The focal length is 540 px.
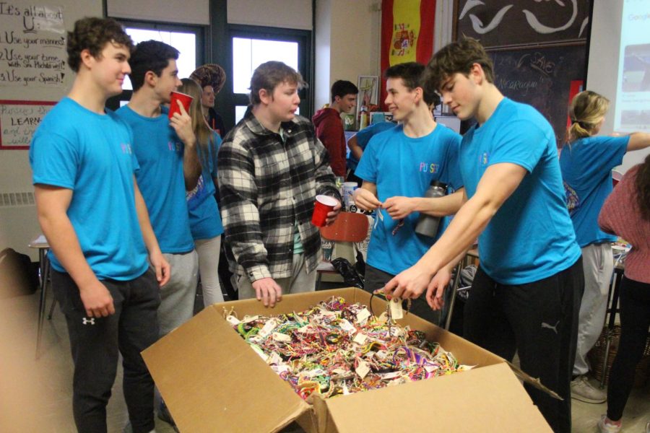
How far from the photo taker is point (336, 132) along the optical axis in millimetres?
4945

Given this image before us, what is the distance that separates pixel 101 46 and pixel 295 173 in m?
0.78

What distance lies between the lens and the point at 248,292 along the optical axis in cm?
206

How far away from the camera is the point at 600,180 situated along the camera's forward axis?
8.52ft

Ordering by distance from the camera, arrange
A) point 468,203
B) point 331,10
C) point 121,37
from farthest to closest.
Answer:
point 331,10 > point 121,37 > point 468,203

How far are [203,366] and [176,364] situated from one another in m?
0.11

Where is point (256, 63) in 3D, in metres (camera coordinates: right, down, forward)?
(-0.80, -1.79, 6.36)

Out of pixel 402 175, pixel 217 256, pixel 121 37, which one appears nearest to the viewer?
pixel 121 37

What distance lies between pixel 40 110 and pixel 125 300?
127 inches

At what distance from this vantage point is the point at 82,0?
172 inches

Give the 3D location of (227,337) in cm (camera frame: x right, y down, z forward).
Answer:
(-25, 31, 137)

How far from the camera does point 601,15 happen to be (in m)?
3.86

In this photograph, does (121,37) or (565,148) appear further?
(565,148)

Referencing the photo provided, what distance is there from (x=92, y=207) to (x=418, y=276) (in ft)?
3.29

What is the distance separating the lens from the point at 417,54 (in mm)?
5867

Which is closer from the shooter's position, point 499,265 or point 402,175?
point 499,265

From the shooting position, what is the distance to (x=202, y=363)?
1.32 meters

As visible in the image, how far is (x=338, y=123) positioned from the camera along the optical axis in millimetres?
4969

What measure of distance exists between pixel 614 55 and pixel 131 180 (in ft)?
11.4

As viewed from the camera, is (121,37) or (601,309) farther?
(601,309)

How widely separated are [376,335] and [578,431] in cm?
145

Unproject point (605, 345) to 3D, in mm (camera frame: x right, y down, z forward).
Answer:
(1454, 668, 2814)

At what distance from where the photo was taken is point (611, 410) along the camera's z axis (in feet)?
7.62
